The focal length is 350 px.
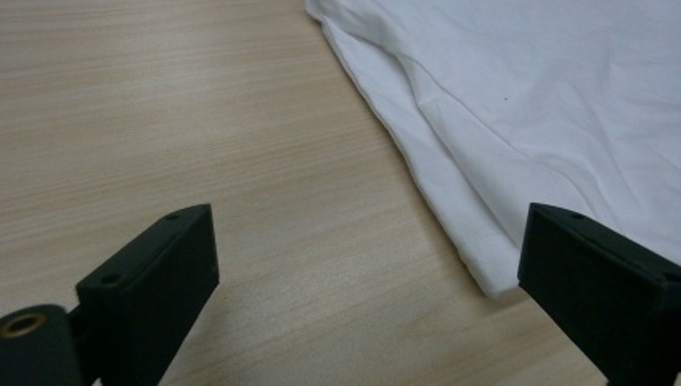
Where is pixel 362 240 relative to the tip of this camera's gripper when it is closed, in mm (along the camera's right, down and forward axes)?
(-2, 10, 14)

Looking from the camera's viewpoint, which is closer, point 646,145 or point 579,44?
point 646,145

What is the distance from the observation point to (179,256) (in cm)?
7.2

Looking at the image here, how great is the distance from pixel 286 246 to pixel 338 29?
0.478ft

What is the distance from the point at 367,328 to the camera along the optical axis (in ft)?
0.359

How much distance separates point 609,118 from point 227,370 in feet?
0.718

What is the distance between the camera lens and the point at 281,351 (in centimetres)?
10.2

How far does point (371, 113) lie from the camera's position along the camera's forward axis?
0.171 m

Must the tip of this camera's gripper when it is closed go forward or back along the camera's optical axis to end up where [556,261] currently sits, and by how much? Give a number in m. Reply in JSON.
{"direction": "back", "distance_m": 0.033}

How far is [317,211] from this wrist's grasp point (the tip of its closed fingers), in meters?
0.026

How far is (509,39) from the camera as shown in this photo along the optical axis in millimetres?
223

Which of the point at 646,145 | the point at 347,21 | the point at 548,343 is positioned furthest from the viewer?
the point at 347,21

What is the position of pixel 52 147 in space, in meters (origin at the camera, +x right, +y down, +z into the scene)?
(-0.110, -0.018, 0.132)

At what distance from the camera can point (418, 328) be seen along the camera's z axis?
0.367 ft

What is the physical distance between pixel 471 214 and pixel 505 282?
0.028 meters

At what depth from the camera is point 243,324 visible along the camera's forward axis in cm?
10.5

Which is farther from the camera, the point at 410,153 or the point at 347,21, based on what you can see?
the point at 347,21

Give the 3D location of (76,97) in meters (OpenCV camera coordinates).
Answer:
(-0.113, -0.041, 0.148)

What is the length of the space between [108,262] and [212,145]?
0.088 m

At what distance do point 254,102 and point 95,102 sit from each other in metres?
0.067

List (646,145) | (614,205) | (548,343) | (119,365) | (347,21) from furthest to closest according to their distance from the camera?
(347,21), (646,145), (614,205), (548,343), (119,365)

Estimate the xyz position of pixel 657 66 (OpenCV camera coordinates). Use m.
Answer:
(0.215, -0.086, 0.235)

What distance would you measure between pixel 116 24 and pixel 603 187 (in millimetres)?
251

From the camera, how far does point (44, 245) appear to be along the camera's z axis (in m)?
0.110

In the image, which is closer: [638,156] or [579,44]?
[638,156]

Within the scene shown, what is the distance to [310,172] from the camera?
0.143m

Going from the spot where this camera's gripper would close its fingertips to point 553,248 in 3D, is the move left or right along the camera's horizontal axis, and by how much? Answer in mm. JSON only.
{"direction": "right", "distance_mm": 40}
